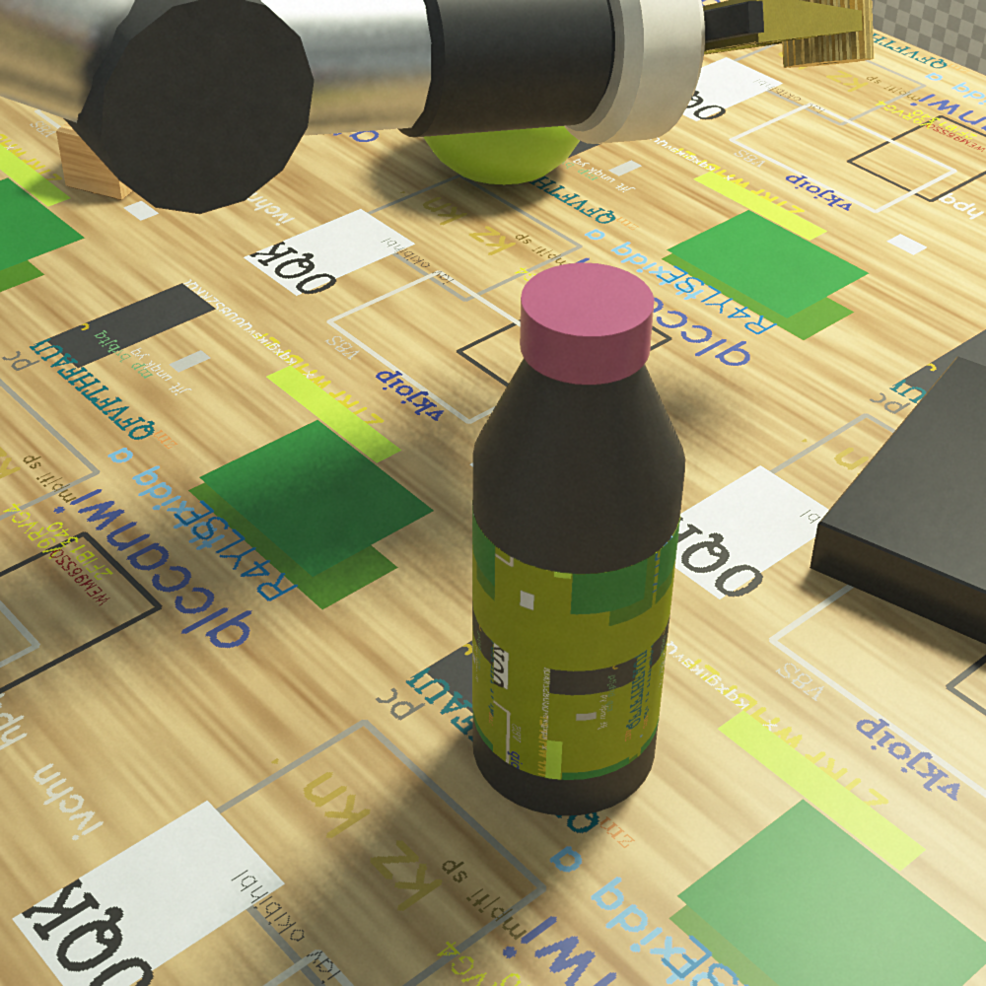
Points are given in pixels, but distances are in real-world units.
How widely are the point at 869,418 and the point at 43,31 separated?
1.044ft

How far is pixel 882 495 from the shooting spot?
1.713 ft

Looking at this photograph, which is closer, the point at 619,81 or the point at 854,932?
the point at 854,932

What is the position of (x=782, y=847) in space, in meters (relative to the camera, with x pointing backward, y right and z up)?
(-0.441, 0.077, -0.094)

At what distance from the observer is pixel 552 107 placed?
19.09 inches

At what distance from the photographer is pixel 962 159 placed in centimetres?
73.1

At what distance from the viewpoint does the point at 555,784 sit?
441 mm

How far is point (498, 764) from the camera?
448 mm

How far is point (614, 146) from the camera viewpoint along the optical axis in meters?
0.738

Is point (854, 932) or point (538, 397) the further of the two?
point (854, 932)

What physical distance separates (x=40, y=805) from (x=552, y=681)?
0.482 ft

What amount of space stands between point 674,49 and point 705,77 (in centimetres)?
31.9

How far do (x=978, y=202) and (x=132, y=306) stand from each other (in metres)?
0.354

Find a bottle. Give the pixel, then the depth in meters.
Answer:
[574, 549], 0.387 meters

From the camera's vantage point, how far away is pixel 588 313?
36.8 cm

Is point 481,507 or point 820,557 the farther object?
point 820,557

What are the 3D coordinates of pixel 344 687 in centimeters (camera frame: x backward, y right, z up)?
(-48.4, -4.3, -5.7)

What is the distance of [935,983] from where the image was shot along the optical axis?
0.410m
